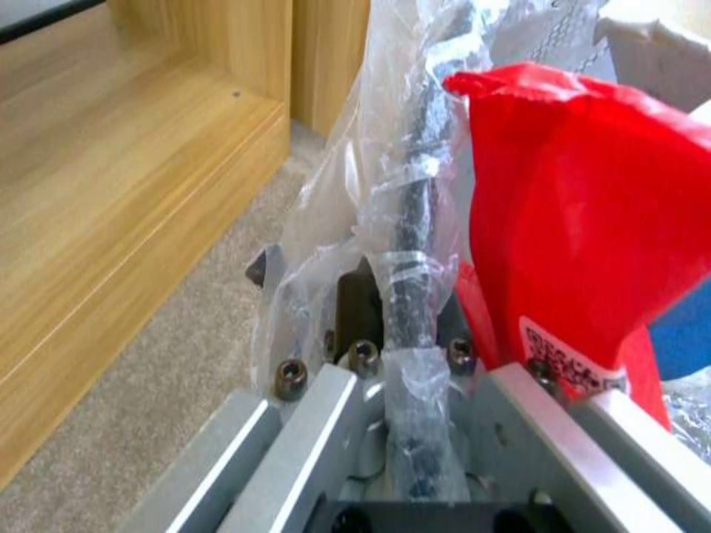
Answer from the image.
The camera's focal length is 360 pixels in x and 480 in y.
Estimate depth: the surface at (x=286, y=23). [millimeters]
It's 502 millimeters away.
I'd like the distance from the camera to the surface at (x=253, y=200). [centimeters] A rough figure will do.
It's about 58 centimeters away.
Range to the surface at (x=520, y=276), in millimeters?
99 millimeters from the camera.
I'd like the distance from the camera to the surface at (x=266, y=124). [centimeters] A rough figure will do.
That's 56 centimeters.
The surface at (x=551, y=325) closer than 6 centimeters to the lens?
No
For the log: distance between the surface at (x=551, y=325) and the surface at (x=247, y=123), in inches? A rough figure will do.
21 inches
